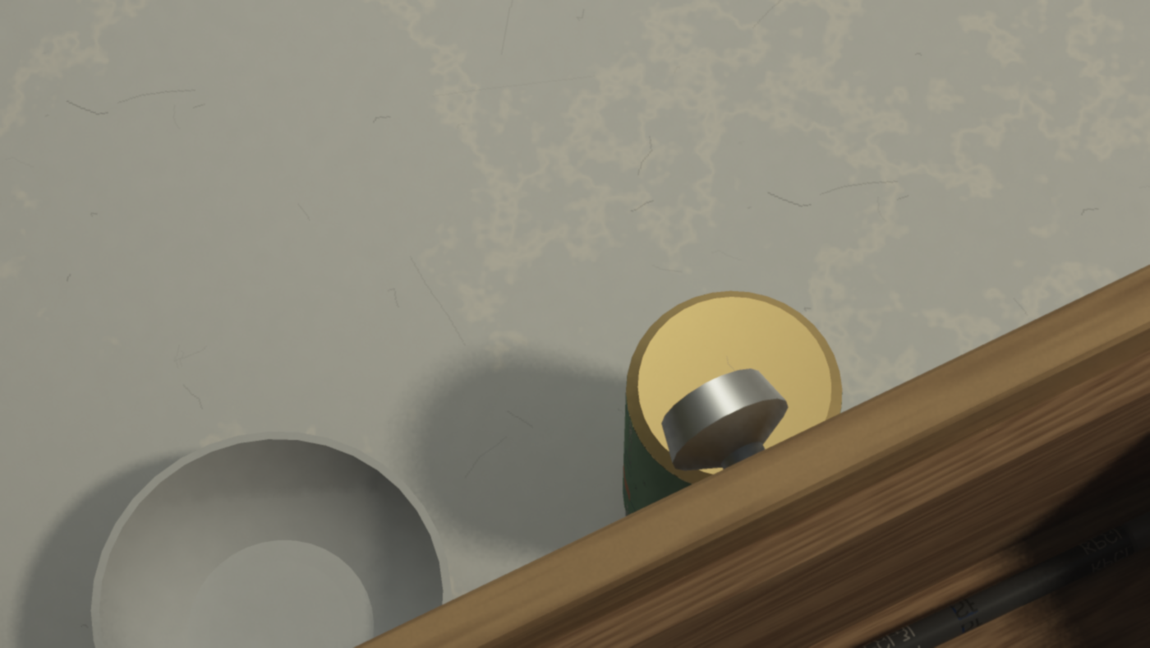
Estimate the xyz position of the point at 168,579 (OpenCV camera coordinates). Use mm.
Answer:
(-149, 94, 1080)

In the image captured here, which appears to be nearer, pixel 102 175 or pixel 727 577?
pixel 727 577

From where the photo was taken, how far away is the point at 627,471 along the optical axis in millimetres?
1058

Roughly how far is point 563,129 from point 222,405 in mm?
175

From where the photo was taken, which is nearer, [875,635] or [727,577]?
[727,577]

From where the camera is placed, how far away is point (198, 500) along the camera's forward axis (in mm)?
1081

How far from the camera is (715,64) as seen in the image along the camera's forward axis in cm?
117.5

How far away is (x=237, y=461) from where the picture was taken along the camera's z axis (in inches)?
42.46

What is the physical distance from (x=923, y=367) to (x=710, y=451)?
51.4 cm

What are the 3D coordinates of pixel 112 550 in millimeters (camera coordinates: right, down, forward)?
(-166, 81, 1057)

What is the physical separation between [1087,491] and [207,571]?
507 millimetres

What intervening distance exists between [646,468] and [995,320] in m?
0.187

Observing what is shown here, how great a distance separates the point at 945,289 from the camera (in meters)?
1.137

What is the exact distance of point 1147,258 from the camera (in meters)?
1.142

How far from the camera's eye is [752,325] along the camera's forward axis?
101.3 cm

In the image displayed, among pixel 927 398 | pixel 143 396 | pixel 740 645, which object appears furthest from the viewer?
pixel 143 396

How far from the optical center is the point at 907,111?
116.7 cm

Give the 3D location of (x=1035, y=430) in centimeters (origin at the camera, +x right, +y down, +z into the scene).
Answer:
(9.4, 2.2, 59.9)

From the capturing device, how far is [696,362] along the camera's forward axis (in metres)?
1.007

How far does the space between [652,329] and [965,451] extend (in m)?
0.421

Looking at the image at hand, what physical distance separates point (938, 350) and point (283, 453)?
25.3 centimetres

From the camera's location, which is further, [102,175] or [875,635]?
[102,175]

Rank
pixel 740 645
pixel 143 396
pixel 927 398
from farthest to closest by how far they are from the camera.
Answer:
pixel 143 396 > pixel 740 645 > pixel 927 398
